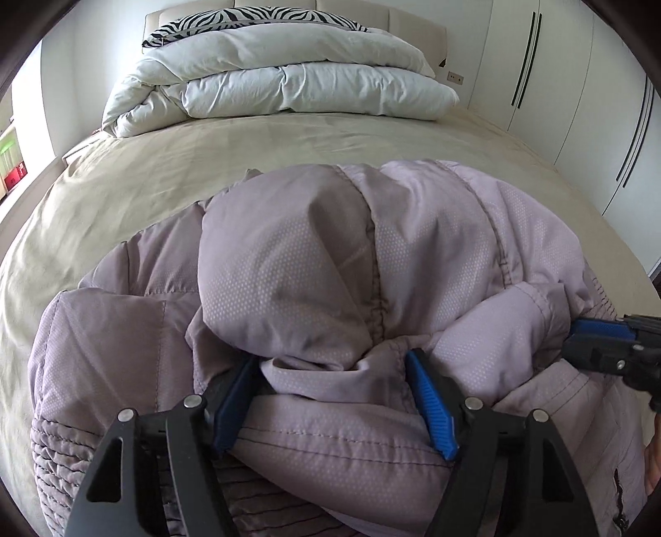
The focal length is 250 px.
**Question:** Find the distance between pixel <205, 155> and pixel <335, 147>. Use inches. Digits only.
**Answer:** 7.9

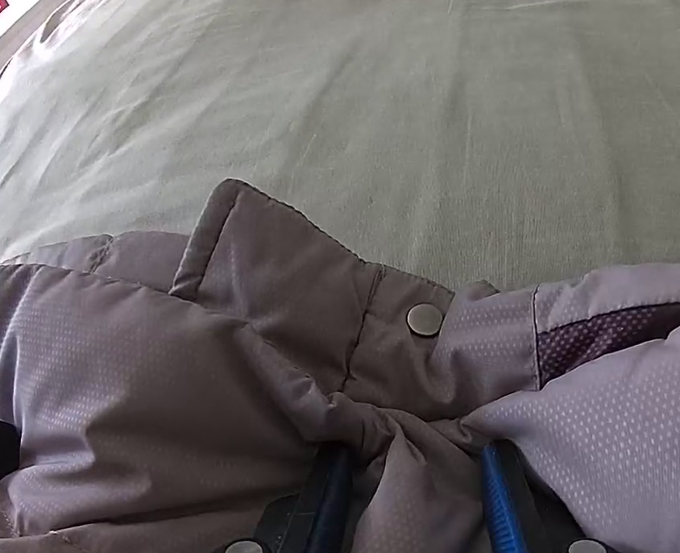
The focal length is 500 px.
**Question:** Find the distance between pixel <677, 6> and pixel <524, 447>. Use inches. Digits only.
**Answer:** 12.0

